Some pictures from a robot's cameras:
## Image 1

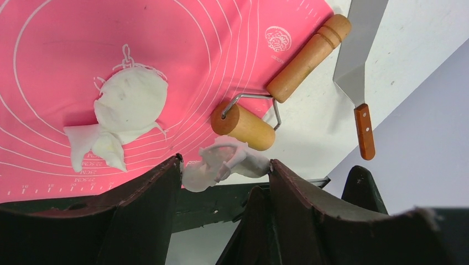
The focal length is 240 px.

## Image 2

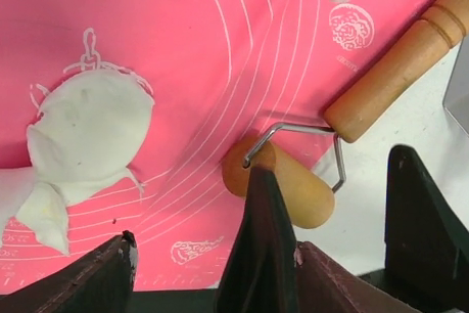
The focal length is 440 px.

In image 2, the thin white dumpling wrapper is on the left.
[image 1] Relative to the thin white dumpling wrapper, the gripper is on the right.
